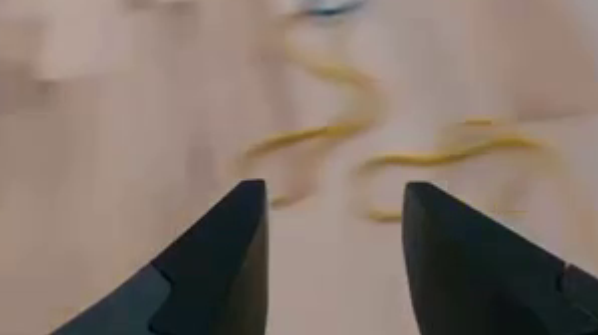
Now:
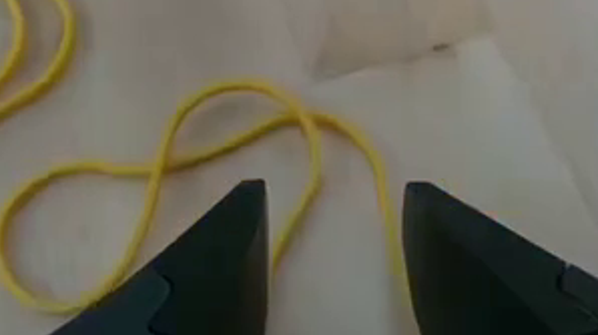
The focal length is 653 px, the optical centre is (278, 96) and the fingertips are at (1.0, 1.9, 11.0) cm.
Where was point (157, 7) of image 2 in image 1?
[424, 85]
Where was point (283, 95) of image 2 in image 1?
[499, 129]
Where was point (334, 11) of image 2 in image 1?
[525, 86]
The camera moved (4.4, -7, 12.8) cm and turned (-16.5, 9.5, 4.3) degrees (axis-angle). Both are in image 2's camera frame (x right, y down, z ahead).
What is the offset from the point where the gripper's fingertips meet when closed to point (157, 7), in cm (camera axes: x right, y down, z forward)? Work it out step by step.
Same point in image 1: (424, 85)
Lens distortion: small
With the camera's turn undone = (424, 85) rotated by (16.5, -9.5, -4.3) degrees = (309, -115)
Parallax in x = 309 - 157 = 152 px
Pixels from centre = 309 - 278 = 31 px
Depth = (focal length * move right - pixels from centre * move ahead) / parallax = (653 * 4.4 - 31 * 12.8) / 152 = (2873.2 - 396.8) / 152 = 2476.4 / 152 = 16.3 cm
Right of the camera = (x - centre x) * depth / focal length = (157 - 278) * 16.3 / 653 = -3.0 cm
Down from the camera = (y - centre y) * depth / focal length = (7 - 96) * 16.3 / 653 = -2.2 cm
From the fingertips = (right, down, depth) - fingertips = (-3.0, -2.2, 16.3) - (1.0, 1.9, 11.0) = (-4.0, -4.1, 5.3) cm
Is that point where the fingertips would close? no
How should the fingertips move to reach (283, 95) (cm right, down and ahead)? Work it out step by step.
Same point in image 1: (499, 129)
Lens distortion: small
With the camera's turn undone = (499, 129) rotated by (16.5, -9.5, -4.3) degrees = (383, -72)
Parallax in y = -72 - 95 = -167 px
Pixels from centre = -72 - 96 = -168 px
Depth = (focal length * move down - pixels from centre * move ahead) / parallax = (653 * (-7) - (-168) * 12.8) / (-167) = (-4571 - (-2150.4)) / (-167) = -2420.6 / (-167) = 14.5 cm
Right of the camera = (x - centre x) * depth / focal length = (283 - 278) * 14.5 / 653 = 0.1 cm
Down from the camera = (y - centre y) * depth / focal length = (95 - 96) * 14.5 / 653 = 0.0 cm
From the fingertips = (right, down, depth) - fingertips = (0.1, 0.0, 14.5) - (1.0, 1.9, 11.0) = (-0.9, -1.9, 3.5) cm
Is that point where the fingertips would close? no
